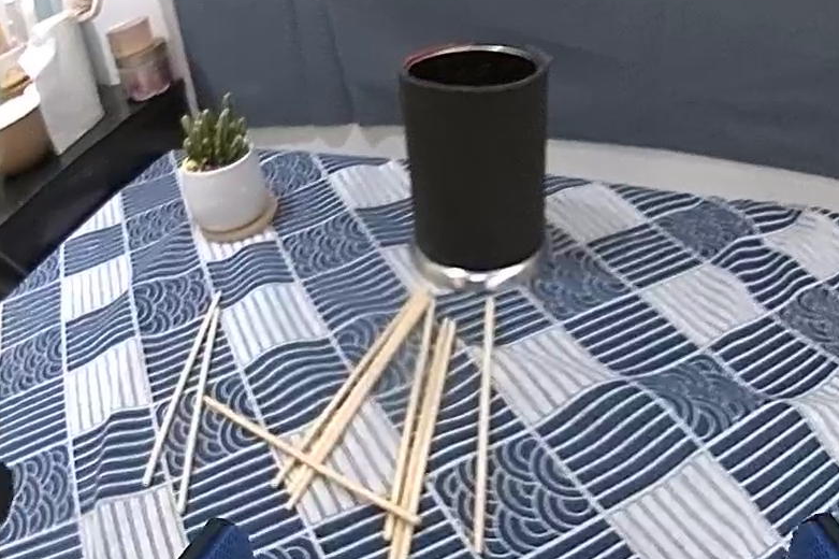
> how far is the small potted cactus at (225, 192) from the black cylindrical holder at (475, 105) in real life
around 10.3 in
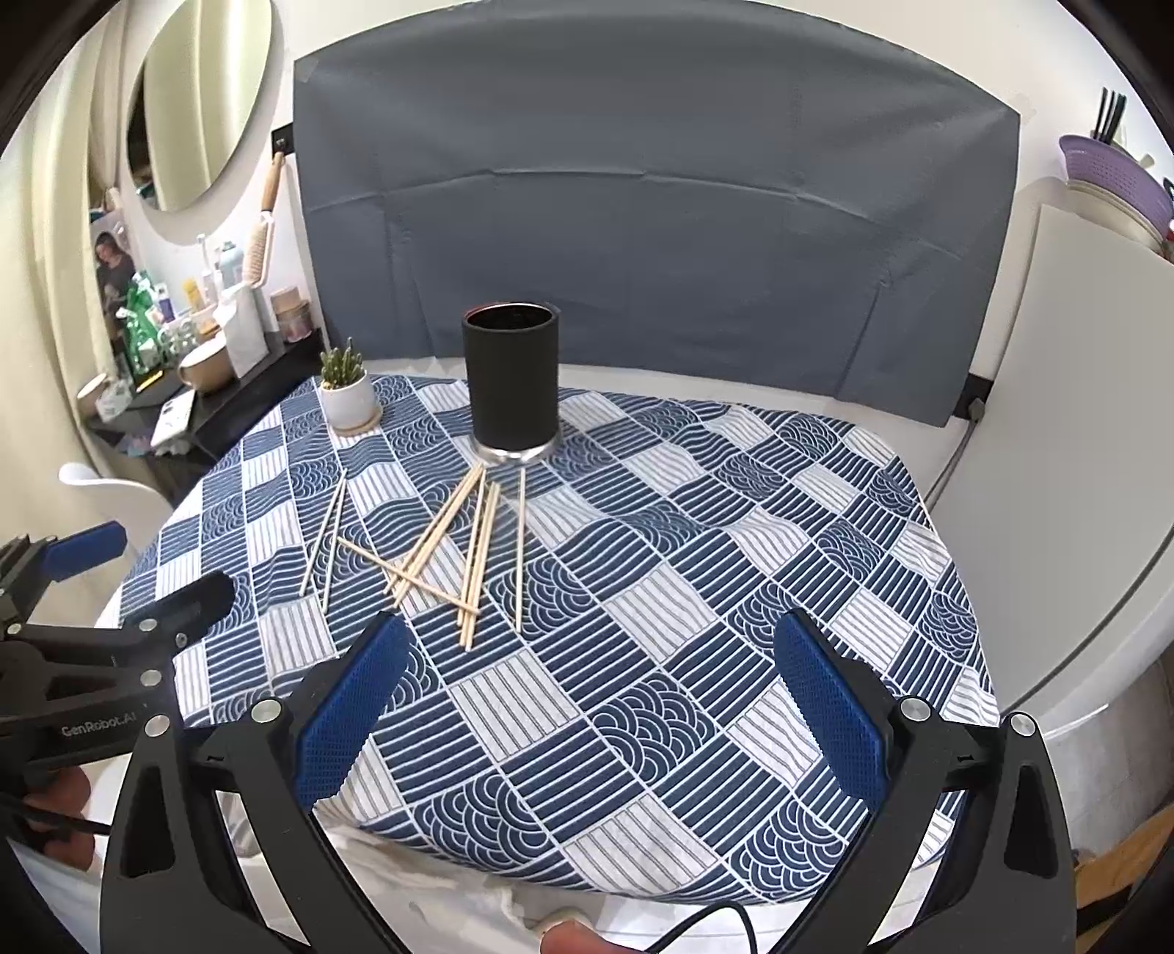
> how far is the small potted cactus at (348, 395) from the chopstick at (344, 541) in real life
around 8.6 in
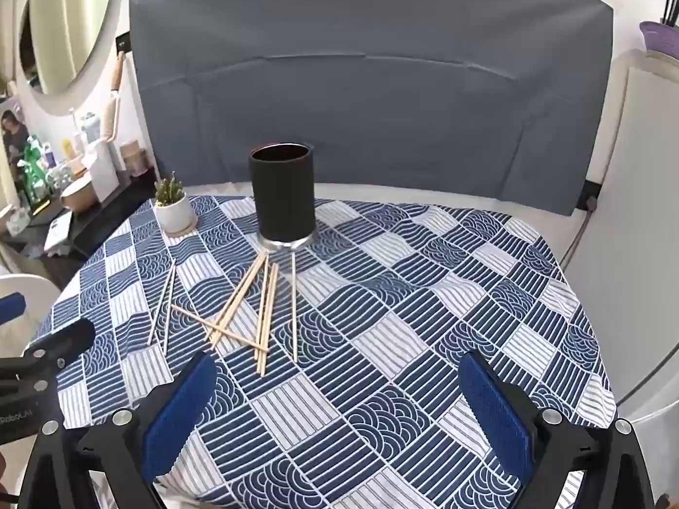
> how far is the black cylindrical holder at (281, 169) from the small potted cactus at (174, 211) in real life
around 10.1 in
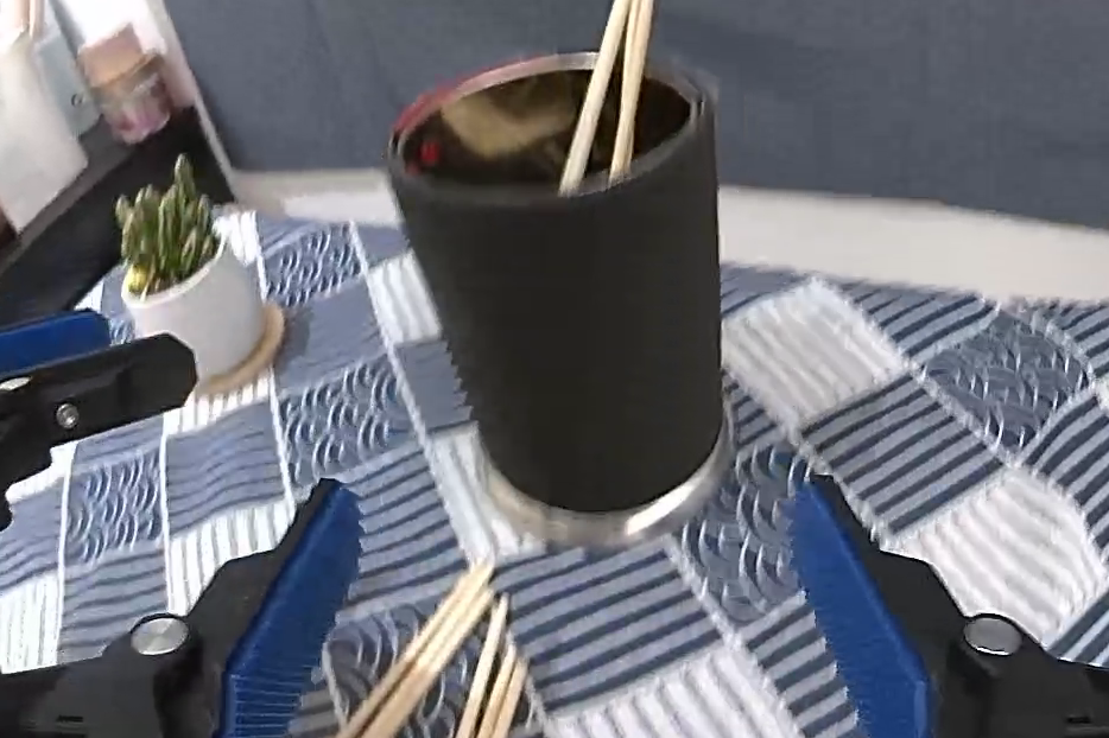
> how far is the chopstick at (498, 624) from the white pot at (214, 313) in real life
around 9.0 in
